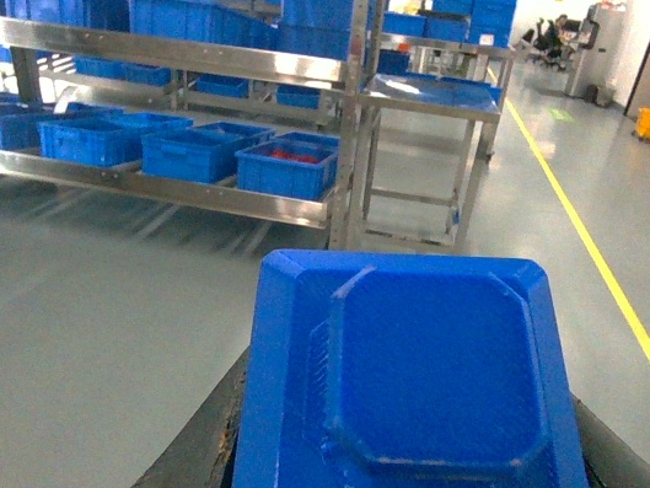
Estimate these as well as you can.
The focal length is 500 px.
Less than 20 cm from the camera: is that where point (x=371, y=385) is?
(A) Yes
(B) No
A
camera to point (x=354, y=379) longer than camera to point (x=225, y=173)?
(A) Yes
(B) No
B
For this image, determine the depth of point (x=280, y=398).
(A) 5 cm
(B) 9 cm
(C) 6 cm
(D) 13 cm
C
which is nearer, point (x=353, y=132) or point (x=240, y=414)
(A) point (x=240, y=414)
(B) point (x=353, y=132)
A
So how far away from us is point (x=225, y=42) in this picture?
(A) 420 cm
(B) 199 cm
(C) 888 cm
B
